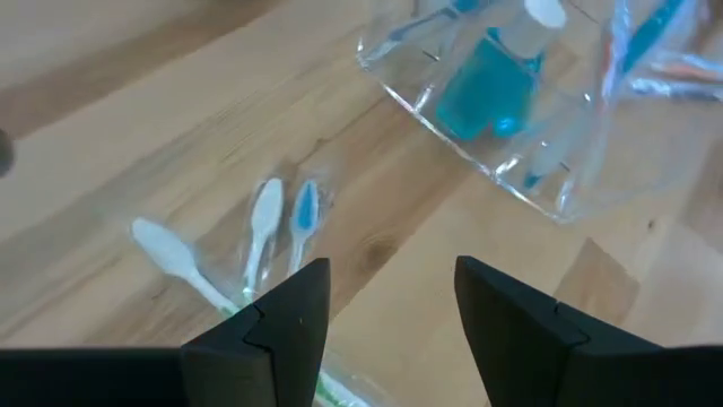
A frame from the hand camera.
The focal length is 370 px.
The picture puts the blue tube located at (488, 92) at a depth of 218 millimeters.
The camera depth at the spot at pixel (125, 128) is 198 millimeters.
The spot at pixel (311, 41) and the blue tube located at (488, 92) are 125 millimeters apart.
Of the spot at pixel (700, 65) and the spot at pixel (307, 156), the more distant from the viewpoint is the spot at pixel (700, 65).
